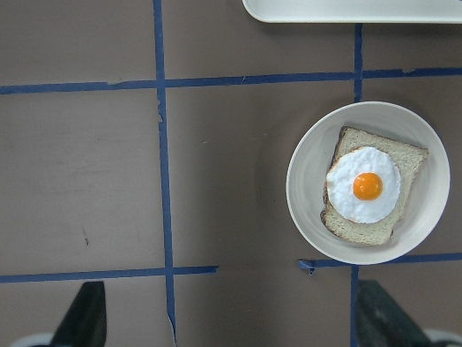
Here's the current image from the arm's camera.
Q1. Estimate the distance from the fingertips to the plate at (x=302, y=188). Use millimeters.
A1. Approx. 367 millimeters.

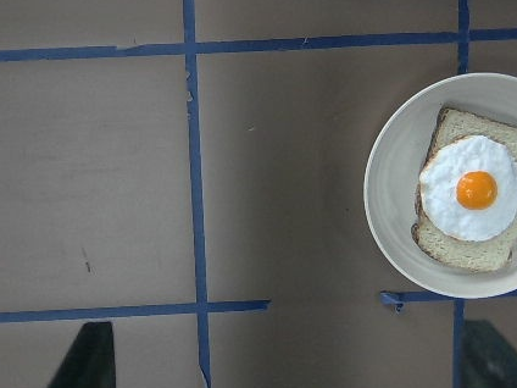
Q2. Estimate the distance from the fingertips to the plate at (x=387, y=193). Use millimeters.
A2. Approx. 367 millimeters.

